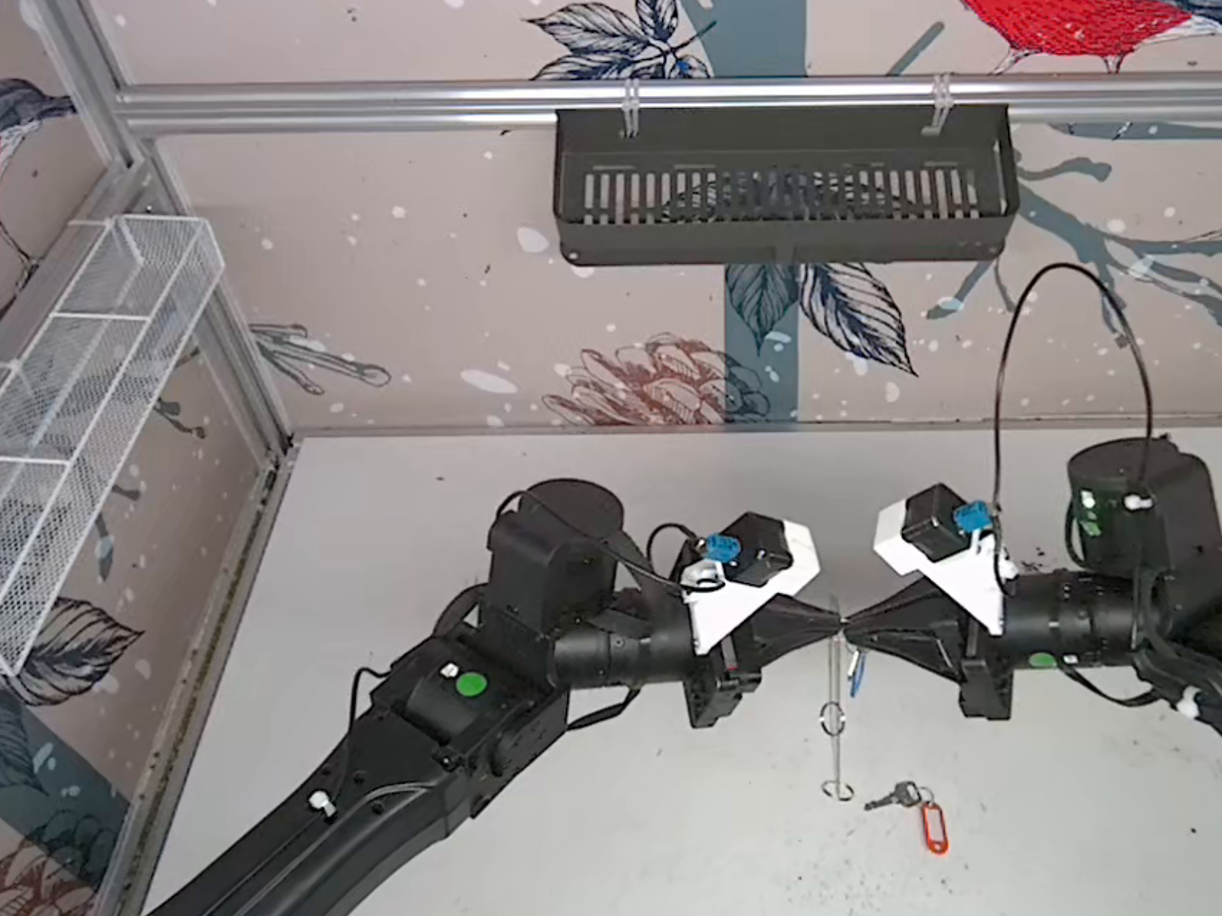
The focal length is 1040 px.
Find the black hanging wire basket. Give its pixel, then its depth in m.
(692, 193), 1.099 m
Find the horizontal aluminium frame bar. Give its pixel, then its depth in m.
(1145, 101), 0.972 m
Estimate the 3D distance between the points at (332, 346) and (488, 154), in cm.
32.4
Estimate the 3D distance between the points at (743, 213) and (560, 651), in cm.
64.8
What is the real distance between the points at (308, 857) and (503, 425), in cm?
87.8
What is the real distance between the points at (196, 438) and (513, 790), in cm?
79.0
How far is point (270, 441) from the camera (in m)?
1.280
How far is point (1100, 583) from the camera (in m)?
0.591
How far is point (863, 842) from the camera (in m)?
0.916
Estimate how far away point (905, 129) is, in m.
0.966
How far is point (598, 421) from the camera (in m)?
1.293
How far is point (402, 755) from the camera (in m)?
0.509
